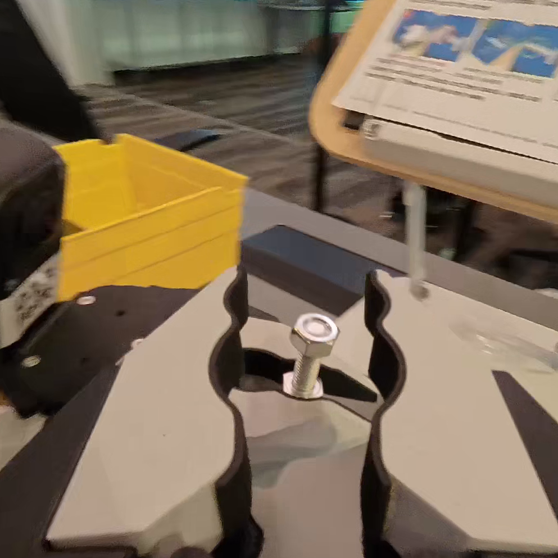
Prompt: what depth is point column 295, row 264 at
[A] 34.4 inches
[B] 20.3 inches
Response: [B] 20.3 inches

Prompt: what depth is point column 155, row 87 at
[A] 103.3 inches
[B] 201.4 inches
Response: [B] 201.4 inches

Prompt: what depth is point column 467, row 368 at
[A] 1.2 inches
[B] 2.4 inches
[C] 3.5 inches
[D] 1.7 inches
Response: [C] 3.5 inches

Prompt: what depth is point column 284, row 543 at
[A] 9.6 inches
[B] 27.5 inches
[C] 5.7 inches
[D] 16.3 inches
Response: [A] 9.6 inches

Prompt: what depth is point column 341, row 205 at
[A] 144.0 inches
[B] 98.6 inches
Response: [B] 98.6 inches

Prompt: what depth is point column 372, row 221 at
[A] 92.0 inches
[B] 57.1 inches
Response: [A] 92.0 inches

